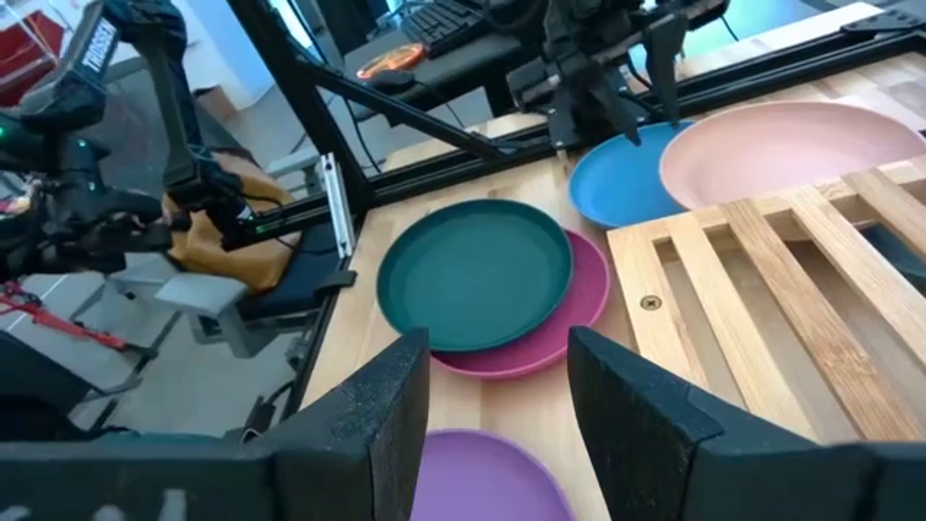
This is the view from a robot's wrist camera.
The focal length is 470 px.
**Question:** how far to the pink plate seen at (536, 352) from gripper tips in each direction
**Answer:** 57mm to the right, 160mm down and 261mm forward to reach the pink plate seen at (536, 352).

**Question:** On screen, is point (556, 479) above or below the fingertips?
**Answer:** Point (556, 479) appears below the fingertips in the 2D image.

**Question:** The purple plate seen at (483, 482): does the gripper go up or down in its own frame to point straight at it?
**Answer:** In gripper coordinates, pointing straight at the purple plate seen at (483, 482) requires the gripper to move down.

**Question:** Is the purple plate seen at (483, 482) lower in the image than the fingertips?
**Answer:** Yes.

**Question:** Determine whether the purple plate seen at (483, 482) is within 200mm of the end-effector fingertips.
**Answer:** no

